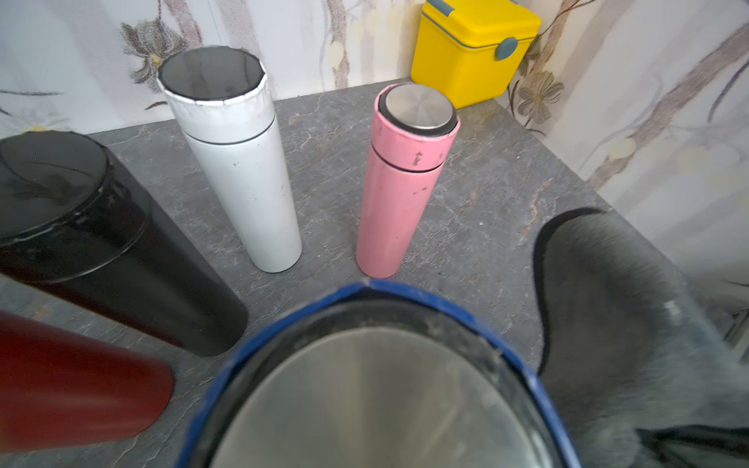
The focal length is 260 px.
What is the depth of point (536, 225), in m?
0.447
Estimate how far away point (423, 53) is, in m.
0.568
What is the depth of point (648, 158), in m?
0.494
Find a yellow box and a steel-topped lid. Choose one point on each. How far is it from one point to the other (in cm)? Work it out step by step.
Yellow box: pixel (474, 39), depth ~ 47.0 cm
Steel-topped lid: pixel (414, 106), depth ~ 18.6 cm
Difference across the image ~ 27.9 cm
Depth difference = 47.0 - 18.6 = 28.4 cm
Total distance = sqrt(difference across the image**2 + depth difference**2) = sqrt(27.9**2 + 28.4**2) = 39.8 cm
